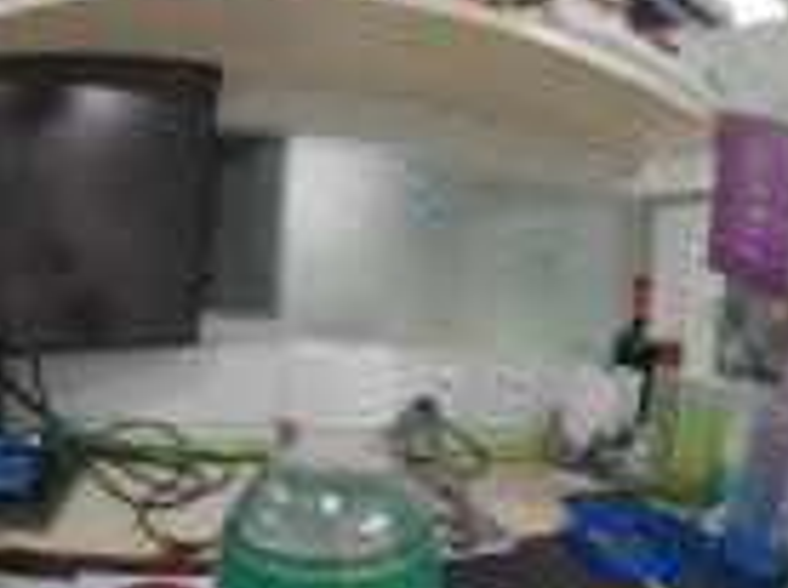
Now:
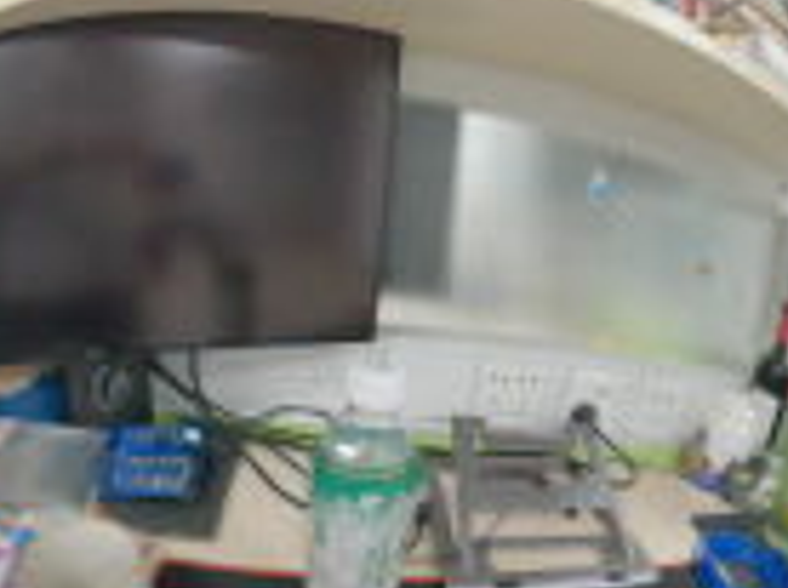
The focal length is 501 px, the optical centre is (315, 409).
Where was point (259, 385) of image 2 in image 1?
[100, 400]
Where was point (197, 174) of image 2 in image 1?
[41, 194]
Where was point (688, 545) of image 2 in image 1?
[554, 518]
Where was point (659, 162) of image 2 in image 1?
[484, 163]
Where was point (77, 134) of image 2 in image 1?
out of view
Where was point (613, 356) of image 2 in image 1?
[451, 353]
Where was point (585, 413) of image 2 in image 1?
[424, 405]
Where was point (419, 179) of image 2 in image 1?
[245, 200]
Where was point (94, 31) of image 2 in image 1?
out of view
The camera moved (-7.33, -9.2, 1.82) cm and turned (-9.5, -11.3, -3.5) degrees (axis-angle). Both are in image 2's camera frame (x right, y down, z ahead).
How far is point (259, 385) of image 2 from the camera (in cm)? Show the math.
Match in image 1: (100, 400)
Lens distortion: too large to triangulate
Depth by eye ~ 58.8 cm
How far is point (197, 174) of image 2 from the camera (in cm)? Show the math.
Match in image 1: (41, 194)
Lens distortion: too large to triangulate
Depth by eye ~ 39.4 cm
